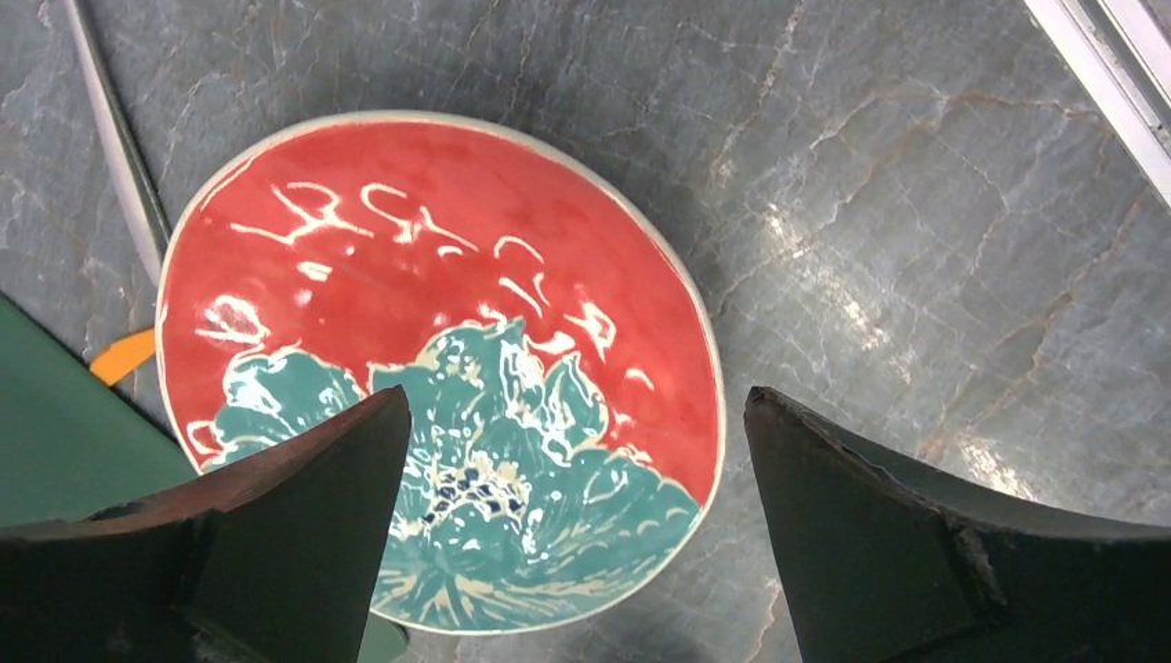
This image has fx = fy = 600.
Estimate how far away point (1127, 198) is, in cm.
18.8
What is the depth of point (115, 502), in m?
0.288
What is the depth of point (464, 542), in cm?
25.9
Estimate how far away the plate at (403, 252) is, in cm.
21.1
